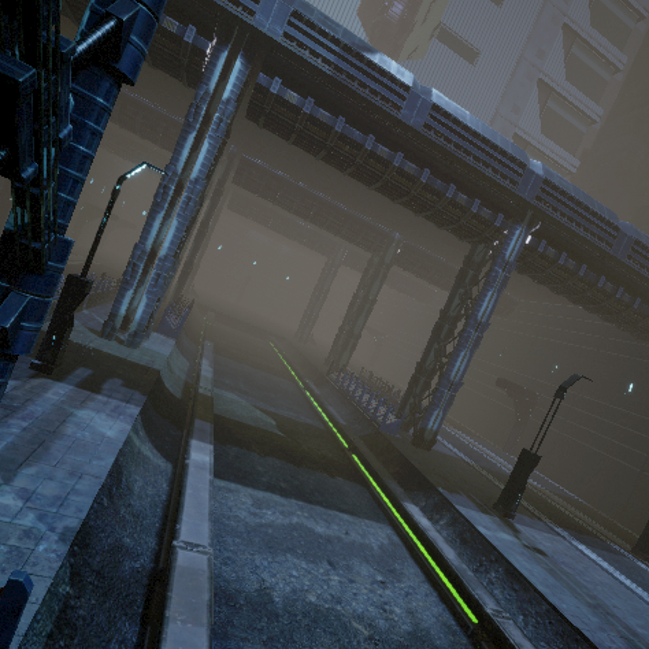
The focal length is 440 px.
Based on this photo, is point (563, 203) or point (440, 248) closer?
point (563, 203)

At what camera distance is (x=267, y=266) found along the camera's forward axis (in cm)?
7593

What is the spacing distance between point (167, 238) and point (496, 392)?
95.2ft

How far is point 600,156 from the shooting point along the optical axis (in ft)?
175

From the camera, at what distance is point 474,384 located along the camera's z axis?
127 feet

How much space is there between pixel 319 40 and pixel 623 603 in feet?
66.8

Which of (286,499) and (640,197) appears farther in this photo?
(640,197)

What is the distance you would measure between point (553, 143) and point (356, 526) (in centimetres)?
4995

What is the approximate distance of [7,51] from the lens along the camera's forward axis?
169 inches

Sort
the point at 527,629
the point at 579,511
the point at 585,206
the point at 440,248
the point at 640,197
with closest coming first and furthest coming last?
the point at 527,629 < the point at 585,206 < the point at 579,511 < the point at 440,248 < the point at 640,197

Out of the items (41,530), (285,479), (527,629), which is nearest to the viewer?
(41,530)

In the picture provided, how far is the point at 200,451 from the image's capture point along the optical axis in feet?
36.0

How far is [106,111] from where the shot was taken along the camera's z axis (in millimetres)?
4609

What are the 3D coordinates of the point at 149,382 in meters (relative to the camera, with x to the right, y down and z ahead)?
(-5.31, 1.83, 13.53)

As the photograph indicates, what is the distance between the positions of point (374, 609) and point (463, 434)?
24657 mm

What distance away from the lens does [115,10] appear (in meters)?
4.23

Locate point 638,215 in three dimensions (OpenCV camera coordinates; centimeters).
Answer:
(3194, -1092, 4402)

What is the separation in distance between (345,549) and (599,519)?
17.9 m

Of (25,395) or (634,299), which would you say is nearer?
(25,395)

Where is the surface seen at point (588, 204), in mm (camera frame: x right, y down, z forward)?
(12105, -5428, 20008)

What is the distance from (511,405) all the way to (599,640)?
86.0ft

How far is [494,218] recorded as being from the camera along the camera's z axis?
63.9 ft

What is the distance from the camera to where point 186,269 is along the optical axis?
30.9 m
